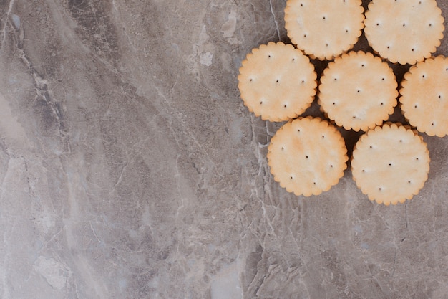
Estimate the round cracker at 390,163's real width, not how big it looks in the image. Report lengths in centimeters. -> It's about 5 centimeters across.
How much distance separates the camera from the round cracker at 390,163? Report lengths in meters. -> 0.36 meters from the camera.
